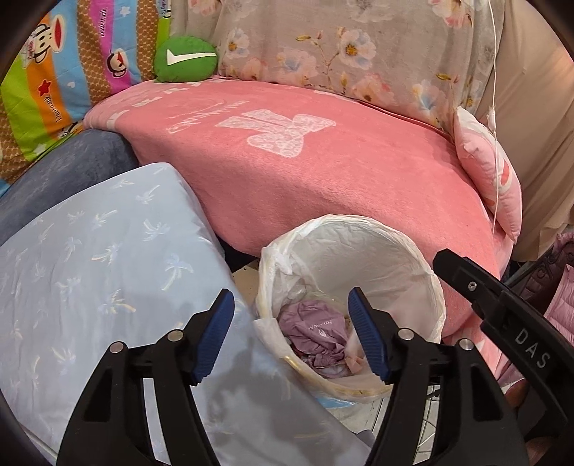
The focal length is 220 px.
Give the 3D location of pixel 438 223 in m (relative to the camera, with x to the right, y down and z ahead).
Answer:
(0.250, -0.019, 0.317)

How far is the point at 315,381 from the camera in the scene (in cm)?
16.6

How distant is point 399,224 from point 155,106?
29.73 inches

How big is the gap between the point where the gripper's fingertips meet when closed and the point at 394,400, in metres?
0.090

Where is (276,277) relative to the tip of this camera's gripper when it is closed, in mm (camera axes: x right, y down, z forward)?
(-17, 14, 112)

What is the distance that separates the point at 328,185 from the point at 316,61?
2.446 ft

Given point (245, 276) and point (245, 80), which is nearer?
point (245, 276)

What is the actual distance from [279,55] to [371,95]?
443 millimetres

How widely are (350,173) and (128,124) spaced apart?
0.641 m

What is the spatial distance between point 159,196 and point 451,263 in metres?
0.393

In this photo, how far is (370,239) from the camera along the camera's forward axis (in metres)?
0.336

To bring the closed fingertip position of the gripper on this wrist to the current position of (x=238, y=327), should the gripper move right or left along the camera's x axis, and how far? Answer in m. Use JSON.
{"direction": "left", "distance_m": 0.054}

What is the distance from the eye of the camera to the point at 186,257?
254mm

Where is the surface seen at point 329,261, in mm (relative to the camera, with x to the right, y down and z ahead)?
(66, 46, 379)

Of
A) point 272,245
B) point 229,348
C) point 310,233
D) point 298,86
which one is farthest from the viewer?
point 298,86

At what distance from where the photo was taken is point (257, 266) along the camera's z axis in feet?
1.712

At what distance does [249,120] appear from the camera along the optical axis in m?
0.464

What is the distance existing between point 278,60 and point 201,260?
960 millimetres

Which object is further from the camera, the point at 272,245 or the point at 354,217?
the point at 354,217

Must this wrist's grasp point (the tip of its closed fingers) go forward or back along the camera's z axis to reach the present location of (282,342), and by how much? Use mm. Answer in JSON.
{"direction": "forward", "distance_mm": 58}

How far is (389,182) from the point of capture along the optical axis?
0.371 meters

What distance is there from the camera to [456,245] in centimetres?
29.3

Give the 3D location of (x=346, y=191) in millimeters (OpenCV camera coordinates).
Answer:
(84, -66, 330)

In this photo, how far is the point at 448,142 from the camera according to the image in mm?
656

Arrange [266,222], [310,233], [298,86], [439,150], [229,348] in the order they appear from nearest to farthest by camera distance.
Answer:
1. [229,348]
2. [310,233]
3. [266,222]
4. [439,150]
5. [298,86]

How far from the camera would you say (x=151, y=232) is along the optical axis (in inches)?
10.69

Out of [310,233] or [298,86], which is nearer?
[310,233]
